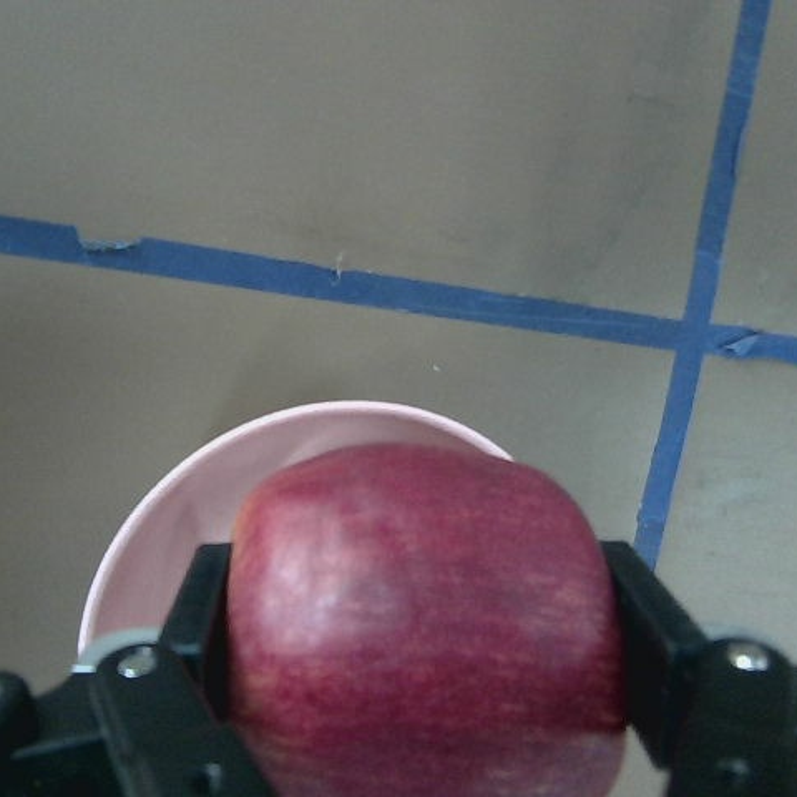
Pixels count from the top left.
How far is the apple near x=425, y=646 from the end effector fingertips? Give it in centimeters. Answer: 4.1 centimeters, roughly.
